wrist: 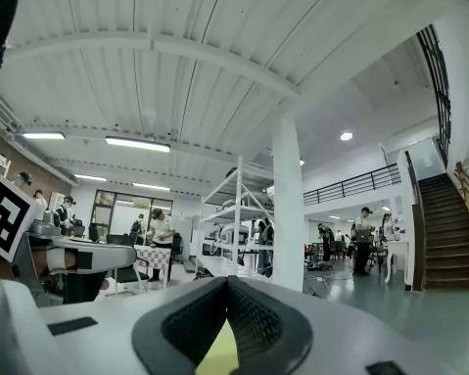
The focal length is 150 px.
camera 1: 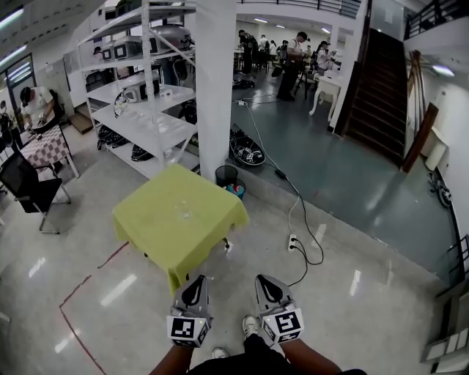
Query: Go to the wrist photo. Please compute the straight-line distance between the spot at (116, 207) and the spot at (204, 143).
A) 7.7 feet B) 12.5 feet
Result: B) 12.5 feet
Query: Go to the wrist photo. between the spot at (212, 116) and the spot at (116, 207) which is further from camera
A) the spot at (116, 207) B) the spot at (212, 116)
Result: A) the spot at (116, 207)
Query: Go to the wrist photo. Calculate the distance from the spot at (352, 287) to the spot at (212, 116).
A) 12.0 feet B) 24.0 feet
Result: A) 12.0 feet
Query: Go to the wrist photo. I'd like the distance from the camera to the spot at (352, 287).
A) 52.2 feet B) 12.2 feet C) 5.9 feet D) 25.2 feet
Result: C) 5.9 feet
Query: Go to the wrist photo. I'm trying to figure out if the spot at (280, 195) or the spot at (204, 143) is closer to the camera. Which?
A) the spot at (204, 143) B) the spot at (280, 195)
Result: B) the spot at (280, 195)
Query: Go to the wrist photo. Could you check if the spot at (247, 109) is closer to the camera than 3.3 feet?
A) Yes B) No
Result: B) No
